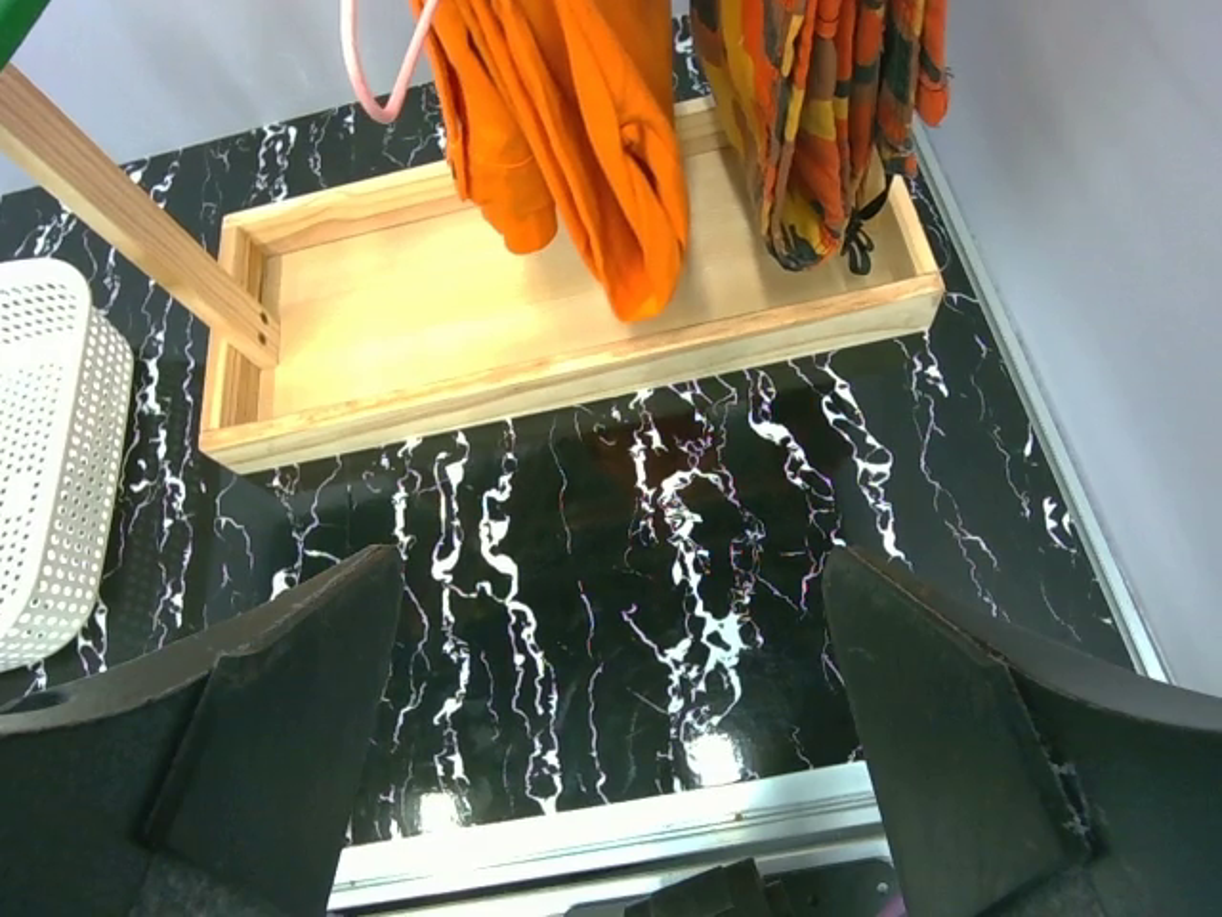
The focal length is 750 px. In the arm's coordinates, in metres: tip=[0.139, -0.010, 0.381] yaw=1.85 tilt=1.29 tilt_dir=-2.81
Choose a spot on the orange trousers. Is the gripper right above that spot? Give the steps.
Orange trousers: at (558, 109)
Spot straight below the gripper: (716, 726)
Error right in the image ≈ -0.050 m
Error up in the image ≈ 0.281 m
Image right, in the arm's axes = (cos(yaw), sin(yaw)) = (cos(1.85), sin(1.85)) = (-0.276, 0.961)
Image up, in the arm's axes = (-sin(yaw), cos(yaw)) = (-0.961, -0.276)
Move = error right · image right + error up · image up = -0.050 · (-0.276, 0.961) + 0.281 · (-0.961, -0.276) = (-0.256, -0.126) m
New position = tip + move = (0.139, -0.010) + (-0.256, -0.126) = (-0.117, -0.136) m
Distance to move = √((-0.256)² + (-0.126)²) = 0.285 m
Lined up (within 0.02 m)? 0.285 ≥ 0.02, so no
